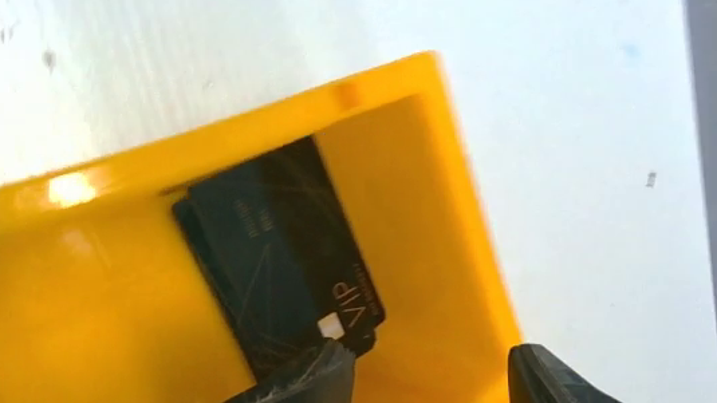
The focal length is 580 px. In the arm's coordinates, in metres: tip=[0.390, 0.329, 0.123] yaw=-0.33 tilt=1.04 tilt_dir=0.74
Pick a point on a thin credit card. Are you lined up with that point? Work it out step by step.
Thin credit card: at (260, 217)
Where the gripper would land if it went straight down: (278, 325)
Gap right in the picture: about -0.009 m
Gap up in the picture: about 0.040 m
Picture right, in the arm's axes = (cos(yaw), sin(yaw)) = (cos(-0.33), sin(-0.33)) = (0.946, -0.324)
Picture up, in the arm's axes = (-sin(yaw), cos(yaw)) = (0.324, 0.946)
Move = gap right * picture right + gap up * picture up = -0.009 * (0.946, -0.324) + 0.040 * (0.324, 0.946) = (0.004, 0.041) m
New position = tip + move = (0.390, 0.329) + (0.004, 0.041) = (0.394, 0.370) m
Length of the move = sqrt(0.004^2 + 0.041^2) = 0.041 m
Lined up (within 0.02 m)? 0.041 >= 0.02, so no
